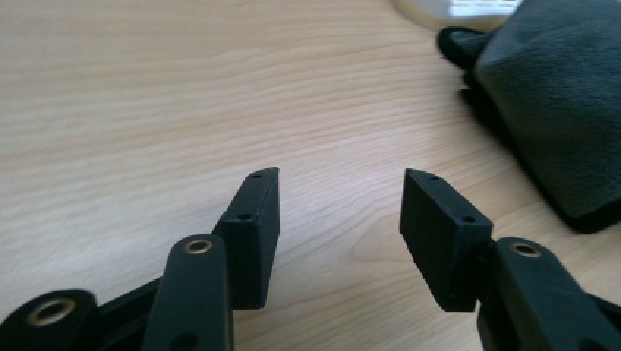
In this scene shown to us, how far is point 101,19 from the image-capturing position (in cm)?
17.0

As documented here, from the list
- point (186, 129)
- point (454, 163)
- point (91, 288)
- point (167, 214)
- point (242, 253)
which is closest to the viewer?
point (242, 253)

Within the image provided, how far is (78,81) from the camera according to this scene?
144 mm

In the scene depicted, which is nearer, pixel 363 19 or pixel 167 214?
pixel 167 214

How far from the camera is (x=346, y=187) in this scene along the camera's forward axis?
0.501 ft

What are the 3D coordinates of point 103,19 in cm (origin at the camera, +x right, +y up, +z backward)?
(-11.2, 8.5, -17.0)

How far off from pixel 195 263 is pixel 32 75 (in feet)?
0.46

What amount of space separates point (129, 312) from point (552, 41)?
0.726ft

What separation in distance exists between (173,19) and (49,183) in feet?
0.39

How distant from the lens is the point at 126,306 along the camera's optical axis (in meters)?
0.06

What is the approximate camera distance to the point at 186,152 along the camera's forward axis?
13.9cm

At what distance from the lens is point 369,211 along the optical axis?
0.15m

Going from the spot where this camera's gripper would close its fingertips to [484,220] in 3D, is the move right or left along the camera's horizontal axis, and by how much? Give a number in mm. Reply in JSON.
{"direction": "right", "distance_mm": 30}

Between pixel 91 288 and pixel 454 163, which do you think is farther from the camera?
pixel 454 163

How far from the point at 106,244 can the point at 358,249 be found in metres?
0.10

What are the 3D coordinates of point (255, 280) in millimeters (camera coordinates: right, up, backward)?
(-13, -25, -77)

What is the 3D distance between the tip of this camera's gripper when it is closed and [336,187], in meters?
0.04

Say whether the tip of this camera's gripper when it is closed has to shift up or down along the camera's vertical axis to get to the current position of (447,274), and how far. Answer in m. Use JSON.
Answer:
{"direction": "down", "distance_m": 0.022}

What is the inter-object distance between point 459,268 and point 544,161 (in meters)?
0.16

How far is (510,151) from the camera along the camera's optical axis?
0.690ft

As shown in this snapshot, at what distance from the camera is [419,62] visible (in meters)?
0.24

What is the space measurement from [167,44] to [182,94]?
39 millimetres

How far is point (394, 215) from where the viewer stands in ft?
0.50

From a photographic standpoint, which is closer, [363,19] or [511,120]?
[511,120]

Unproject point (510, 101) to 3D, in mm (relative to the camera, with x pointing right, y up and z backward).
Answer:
(122, 45, -192)

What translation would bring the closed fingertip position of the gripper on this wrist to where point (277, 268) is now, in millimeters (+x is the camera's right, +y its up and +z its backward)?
(-23, -34, -11)

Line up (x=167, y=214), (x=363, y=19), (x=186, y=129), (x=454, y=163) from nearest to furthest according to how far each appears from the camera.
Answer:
1. (x=167, y=214)
2. (x=186, y=129)
3. (x=454, y=163)
4. (x=363, y=19)
